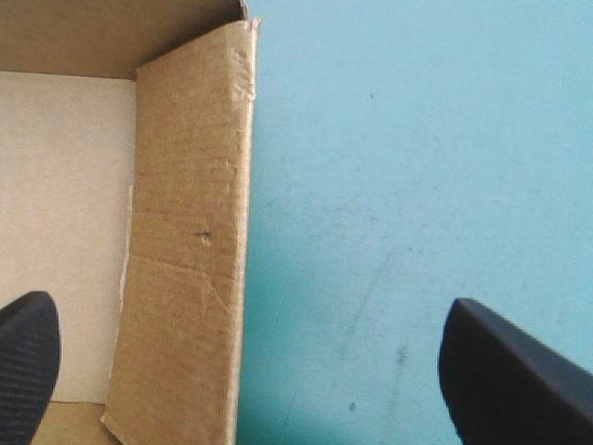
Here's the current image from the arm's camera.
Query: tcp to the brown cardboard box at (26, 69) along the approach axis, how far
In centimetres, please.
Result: 19.1 centimeters
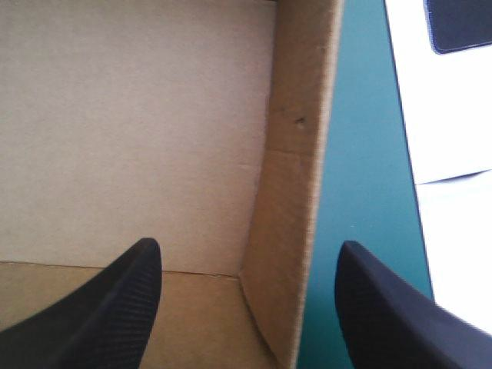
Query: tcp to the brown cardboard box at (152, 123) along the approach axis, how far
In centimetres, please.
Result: 13.7 centimeters
